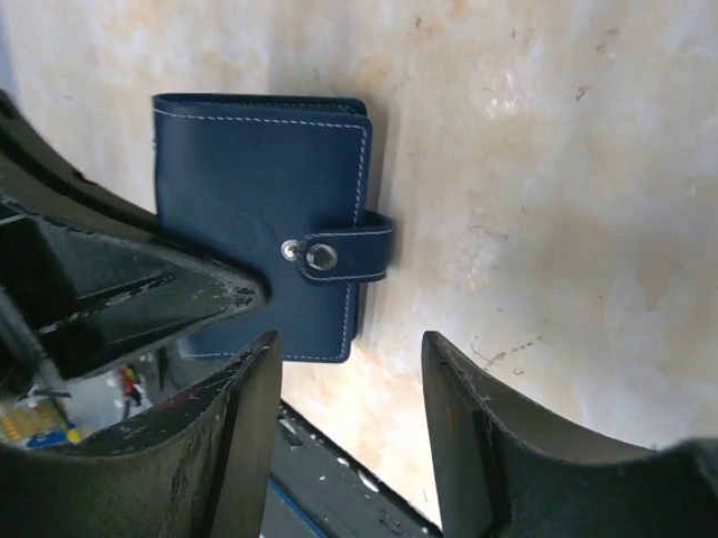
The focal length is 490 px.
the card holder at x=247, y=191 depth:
6.8 inches
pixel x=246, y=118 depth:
6.4 inches
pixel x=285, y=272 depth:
7.4 inches
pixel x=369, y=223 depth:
7.3 inches
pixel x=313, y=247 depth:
7.0 inches
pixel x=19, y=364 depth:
6.6 inches
